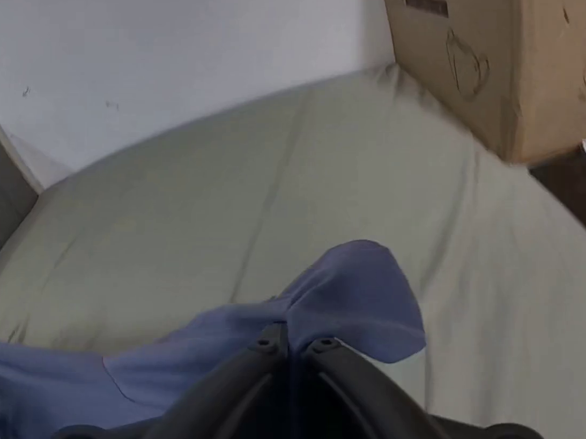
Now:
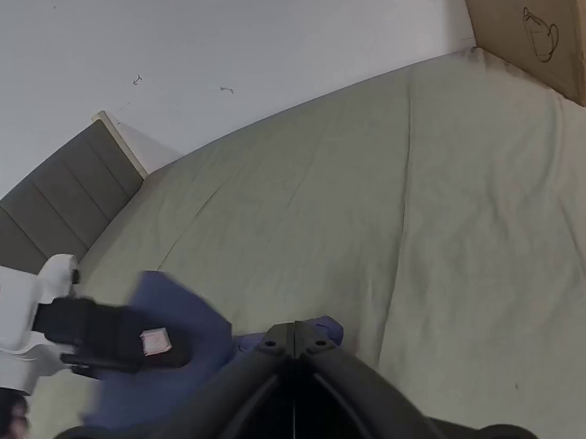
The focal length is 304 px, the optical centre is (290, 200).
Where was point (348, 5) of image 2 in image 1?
[246, 11]
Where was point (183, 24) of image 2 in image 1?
[70, 31]
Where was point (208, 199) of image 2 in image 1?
[71, 244]
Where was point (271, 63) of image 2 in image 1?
[158, 76]
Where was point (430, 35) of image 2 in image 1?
[341, 47]
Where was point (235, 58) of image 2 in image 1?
[121, 70]
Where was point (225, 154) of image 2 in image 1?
[103, 181]
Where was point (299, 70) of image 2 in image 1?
[188, 85]
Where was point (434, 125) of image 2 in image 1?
[303, 181]
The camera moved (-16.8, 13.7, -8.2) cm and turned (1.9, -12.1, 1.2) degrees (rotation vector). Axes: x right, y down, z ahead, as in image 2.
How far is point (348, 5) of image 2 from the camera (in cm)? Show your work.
In image 1: (246, 11)
Lens distortion: too large to triangulate
Estimated depth ≈ 86.9 cm
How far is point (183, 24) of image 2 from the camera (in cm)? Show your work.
In image 1: (70, 31)
Lens distortion: too large to triangulate
Estimated depth ≈ 96.2 cm
